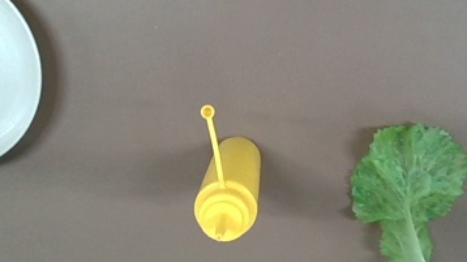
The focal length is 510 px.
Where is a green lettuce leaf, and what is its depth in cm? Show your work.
Pixel: (407, 183)
Endpoints: (387, 257), (424, 125)
Size in pixels = √((424 − 387)² + (257 − 125)²) = 137 px
Physical size ≈ 14.0 cm
Distance = focal length × physical size / size in pixels = 510 × 14.0 / 137 = 52.1 cm
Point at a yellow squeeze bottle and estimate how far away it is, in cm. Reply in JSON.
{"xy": [227, 196], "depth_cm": 37.3}
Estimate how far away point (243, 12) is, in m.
0.487
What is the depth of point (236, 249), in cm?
53.9
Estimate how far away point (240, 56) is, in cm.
49.6
